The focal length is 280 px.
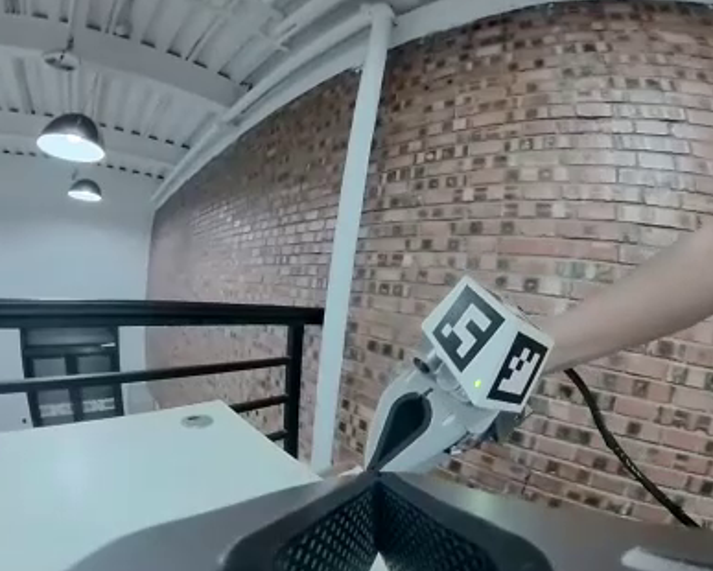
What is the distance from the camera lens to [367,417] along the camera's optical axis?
1.113m

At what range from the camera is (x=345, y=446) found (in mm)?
1176

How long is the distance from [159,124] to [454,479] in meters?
4.640

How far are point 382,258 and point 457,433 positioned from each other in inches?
39.54

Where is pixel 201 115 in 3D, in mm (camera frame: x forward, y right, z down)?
(2983, -1836, -2081)

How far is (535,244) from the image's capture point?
774 millimetres

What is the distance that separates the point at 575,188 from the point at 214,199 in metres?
2.806

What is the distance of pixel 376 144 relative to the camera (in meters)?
1.268

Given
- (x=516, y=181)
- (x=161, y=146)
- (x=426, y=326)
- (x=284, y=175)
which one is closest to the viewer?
(x=426, y=326)

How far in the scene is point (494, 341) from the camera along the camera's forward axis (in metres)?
0.170

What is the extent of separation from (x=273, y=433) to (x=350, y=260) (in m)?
0.827

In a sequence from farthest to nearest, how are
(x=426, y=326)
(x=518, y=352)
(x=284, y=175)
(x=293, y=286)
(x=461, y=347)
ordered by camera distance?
(x=284, y=175) > (x=293, y=286) > (x=426, y=326) > (x=461, y=347) > (x=518, y=352)

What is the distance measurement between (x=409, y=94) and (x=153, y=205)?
5.257 metres

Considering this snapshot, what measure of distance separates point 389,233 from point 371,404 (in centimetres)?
72.9

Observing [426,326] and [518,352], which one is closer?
[518,352]

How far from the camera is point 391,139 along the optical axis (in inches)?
47.81

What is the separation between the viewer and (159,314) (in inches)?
30.78

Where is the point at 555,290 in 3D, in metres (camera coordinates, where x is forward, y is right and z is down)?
(0.716, 0.588, -0.006)

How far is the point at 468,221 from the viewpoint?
932mm

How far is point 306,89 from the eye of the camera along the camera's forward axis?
5.907 feet

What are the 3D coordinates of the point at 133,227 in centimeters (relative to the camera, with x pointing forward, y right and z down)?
(434.9, -393.5, -116.4)

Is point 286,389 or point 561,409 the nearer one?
point 561,409
